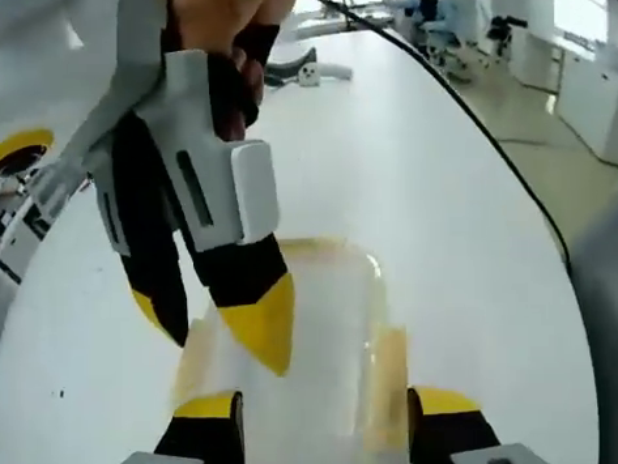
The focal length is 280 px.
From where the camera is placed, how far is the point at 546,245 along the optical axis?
7.88 inches

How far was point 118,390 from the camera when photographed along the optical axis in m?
0.21

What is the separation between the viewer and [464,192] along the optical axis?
0.890 feet

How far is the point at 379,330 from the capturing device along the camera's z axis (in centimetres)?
19.7

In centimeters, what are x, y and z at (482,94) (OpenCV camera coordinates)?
(165.3, -141.2, 208.3)

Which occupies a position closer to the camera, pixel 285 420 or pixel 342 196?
pixel 285 420

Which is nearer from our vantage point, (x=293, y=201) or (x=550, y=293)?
(x=550, y=293)

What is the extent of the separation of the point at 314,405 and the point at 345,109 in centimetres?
47.2

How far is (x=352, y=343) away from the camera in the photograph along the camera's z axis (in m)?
0.20

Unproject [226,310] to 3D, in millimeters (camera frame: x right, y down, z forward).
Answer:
(-31, 29, 98)

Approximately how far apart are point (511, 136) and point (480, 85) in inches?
46.87

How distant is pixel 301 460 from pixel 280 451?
0.67 inches

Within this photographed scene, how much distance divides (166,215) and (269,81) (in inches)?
26.80

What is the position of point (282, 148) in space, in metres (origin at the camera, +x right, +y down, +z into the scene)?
(-0.042, -0.132, 0.421)

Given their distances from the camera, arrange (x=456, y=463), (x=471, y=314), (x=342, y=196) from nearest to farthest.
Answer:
(x=456, y=463)
(x=471, y=314)
(x=342, y=196)

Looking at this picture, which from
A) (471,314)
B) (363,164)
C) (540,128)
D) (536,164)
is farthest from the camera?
(540,128)

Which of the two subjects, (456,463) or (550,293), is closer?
(456,463)

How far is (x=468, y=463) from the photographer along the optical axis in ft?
0.14

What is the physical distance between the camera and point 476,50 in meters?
2.89

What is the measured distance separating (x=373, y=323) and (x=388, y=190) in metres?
0.16

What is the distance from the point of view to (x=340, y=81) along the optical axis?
1.979ft

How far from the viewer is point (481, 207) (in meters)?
0.25
